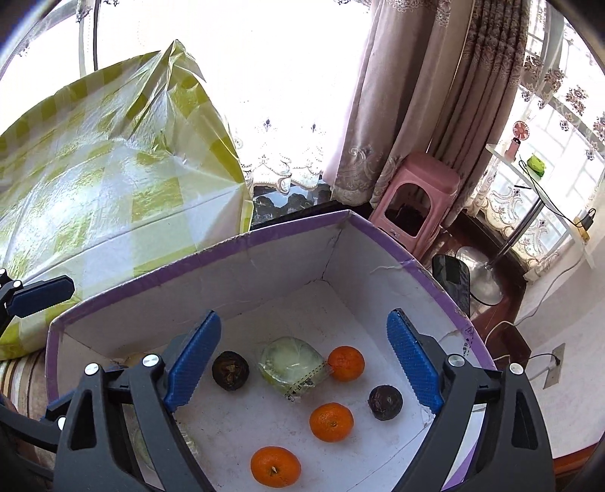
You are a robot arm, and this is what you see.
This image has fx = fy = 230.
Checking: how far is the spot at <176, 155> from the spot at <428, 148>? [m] 1.369 m.
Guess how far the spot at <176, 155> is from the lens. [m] 0.245 m.
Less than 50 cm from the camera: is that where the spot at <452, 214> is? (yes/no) No.
